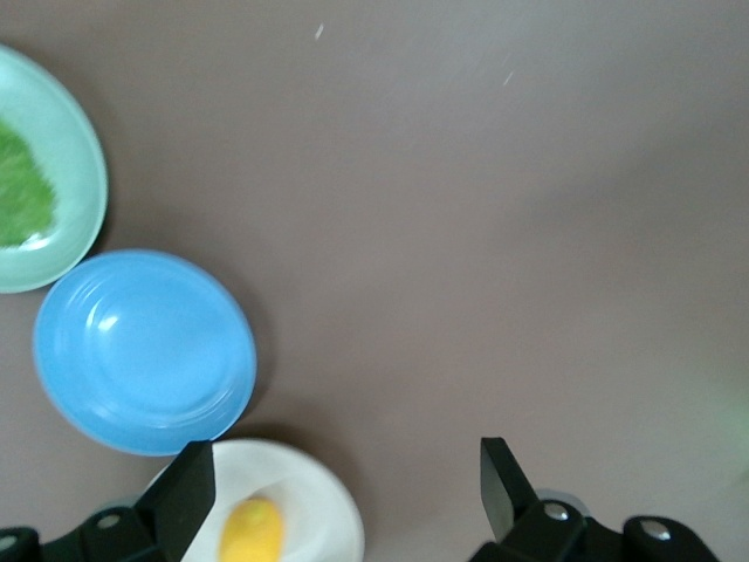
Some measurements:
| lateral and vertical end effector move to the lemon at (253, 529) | Left by 4.0 in; down by 7.7 in. |
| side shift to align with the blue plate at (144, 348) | Left by 8.0 in. |
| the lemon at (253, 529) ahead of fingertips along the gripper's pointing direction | 9.0 in. |
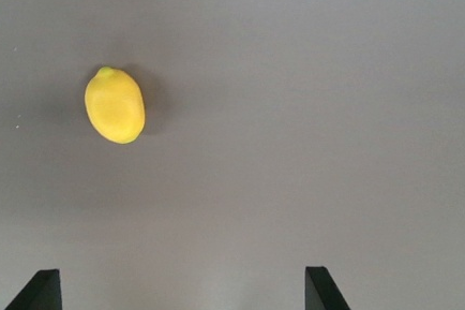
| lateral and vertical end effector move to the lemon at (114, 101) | Left by 3.6 in; up by 2.0 in. |
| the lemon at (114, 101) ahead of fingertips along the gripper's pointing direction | 11.8 in. |
